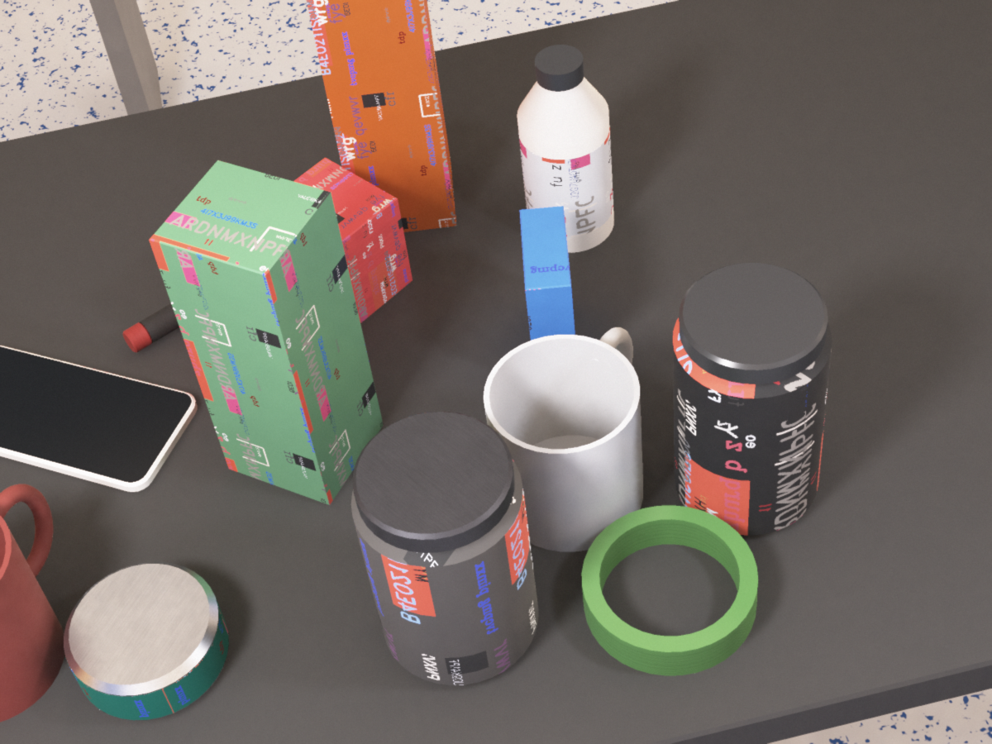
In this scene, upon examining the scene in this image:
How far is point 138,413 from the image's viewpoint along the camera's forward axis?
1.009 meters

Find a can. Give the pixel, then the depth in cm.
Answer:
(146, 641), 86.5 cm

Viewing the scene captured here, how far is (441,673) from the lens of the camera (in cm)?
85.5

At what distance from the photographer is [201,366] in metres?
0.908

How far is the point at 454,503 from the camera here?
779mm

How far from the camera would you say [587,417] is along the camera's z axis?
0.956 meters

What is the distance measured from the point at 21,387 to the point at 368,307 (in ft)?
0.746

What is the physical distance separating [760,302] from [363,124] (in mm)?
322

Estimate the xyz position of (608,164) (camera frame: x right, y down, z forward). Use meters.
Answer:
(0.073, -0.135, 1.046)

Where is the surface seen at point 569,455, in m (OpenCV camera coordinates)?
(0.039, 0.044, 0.854)

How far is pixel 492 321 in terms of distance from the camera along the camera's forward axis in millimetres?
1045

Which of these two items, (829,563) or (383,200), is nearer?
(829,563)

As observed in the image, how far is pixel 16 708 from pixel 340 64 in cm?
42.6

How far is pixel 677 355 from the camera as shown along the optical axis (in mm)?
843

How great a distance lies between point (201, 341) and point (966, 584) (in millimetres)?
441

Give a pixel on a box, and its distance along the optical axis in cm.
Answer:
(546, 272), 94.7 cm

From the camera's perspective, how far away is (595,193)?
104.8 cm

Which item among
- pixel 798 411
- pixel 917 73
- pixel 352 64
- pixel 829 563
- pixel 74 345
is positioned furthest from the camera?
pixel 917 73

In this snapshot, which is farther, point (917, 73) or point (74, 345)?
point (917, 73)
